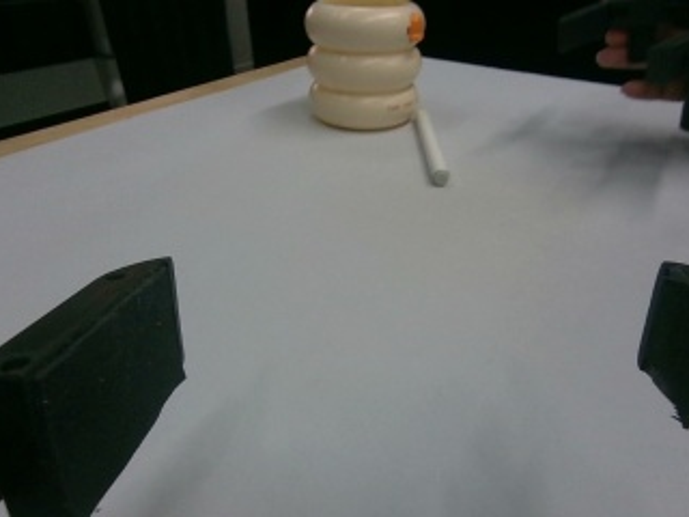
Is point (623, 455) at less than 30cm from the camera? yes
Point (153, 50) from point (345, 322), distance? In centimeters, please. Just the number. 243.0
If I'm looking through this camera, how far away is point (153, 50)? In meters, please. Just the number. 2.239
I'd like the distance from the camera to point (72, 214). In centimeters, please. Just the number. 30.2
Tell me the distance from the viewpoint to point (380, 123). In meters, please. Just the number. 0.418
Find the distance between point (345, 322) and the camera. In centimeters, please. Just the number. 21.9
